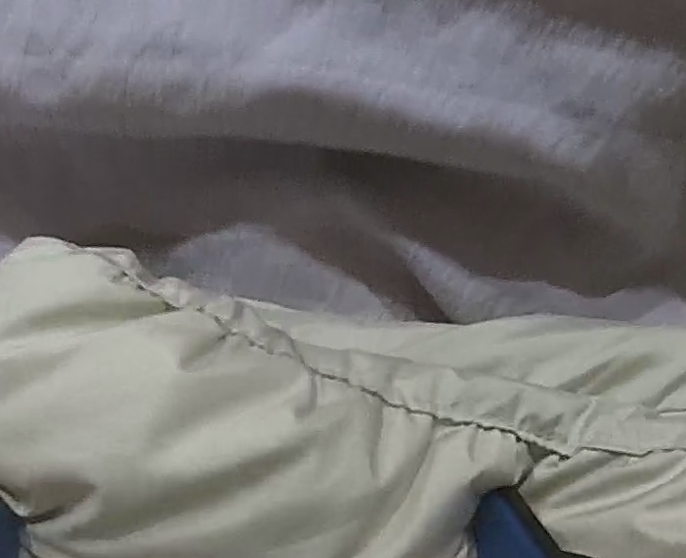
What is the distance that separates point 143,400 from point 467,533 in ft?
0.218

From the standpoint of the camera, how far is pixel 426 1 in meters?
0.099

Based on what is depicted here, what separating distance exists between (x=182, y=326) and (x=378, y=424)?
3.9cm

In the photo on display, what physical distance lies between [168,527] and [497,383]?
66mm

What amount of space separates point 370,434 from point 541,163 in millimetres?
60

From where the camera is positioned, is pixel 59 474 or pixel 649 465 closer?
pixel 59 474

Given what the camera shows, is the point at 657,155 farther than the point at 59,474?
Yes

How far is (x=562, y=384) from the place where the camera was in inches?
4.62

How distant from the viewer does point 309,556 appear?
0.318 feet

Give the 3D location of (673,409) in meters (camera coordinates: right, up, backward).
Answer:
(0.075, -0.027, -0.118)

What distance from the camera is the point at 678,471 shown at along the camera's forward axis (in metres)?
0.109

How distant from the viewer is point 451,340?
11.8cm

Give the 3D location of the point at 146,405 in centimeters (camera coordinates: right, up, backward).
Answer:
(-3.2, -2.0, -9.3)

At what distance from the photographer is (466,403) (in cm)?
11.1

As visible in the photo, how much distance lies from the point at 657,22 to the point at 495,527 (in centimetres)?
9.8

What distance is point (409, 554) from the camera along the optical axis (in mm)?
100

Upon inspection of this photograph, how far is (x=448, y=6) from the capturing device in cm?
9.9

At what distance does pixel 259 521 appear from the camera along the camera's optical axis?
9.5cm

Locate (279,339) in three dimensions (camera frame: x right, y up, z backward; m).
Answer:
(-0.011, -0.011, -0.108)

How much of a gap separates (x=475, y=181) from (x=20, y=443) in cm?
9.8
